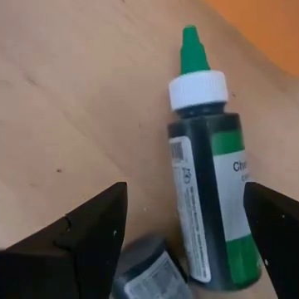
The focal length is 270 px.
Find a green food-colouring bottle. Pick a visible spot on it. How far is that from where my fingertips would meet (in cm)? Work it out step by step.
Where the fingertips would meet: pixel (190, 194), depth ≈ 10.9 cm
Green food-colouring bottle: pixel (211, 195), depth ≈ 11.1 cm
Ahead = object depth − fingertip depth = 11.1 − 10.9 = 0.2 cm
Right of the fingertips ≈ 0.9 cm
Down from the fingertips ≈ 0.1 cm
Distance = √(ahead² + right² + down²) = √(0.2² + 0.9² + 0.1²) = 0.9 cm
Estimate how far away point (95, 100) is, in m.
0.141
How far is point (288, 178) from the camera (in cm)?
14.8
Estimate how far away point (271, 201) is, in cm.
8.5
